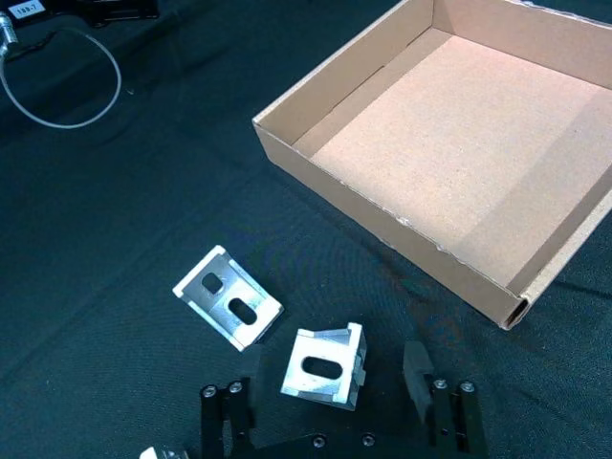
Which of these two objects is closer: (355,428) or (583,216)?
(355,428)

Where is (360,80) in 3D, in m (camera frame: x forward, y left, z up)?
(0.308, -0.046, 0.123)

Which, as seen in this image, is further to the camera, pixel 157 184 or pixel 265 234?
pixel 157 184

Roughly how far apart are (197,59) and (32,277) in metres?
0.25

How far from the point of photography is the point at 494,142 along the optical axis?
10.13 inches

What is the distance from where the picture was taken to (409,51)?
1.059ft

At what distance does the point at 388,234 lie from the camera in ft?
0.73

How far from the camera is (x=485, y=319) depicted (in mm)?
200

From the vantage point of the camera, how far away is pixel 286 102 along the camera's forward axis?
266mm

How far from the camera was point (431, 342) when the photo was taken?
200 mm

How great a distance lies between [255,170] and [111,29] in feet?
1.03

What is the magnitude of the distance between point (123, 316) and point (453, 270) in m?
0.20

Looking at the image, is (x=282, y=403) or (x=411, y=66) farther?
(x=411, y=66)

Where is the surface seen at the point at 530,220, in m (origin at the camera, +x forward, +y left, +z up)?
(0.223, -0.134, 0.006)

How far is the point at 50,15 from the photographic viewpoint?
0.897 feet

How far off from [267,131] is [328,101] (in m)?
0.07

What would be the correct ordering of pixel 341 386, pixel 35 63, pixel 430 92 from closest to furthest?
pixel 341 386 → pixel 430 92 → pixel 35 63

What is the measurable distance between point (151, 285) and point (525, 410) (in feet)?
0.74

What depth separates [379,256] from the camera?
0.757 feet

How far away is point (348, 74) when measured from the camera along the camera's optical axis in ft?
0.97

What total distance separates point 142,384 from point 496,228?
0.751 feet

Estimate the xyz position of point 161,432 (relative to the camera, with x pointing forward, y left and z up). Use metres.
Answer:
(0.203, 0.078, -0.110)

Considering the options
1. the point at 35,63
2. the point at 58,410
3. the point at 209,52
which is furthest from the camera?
the point at 35,63
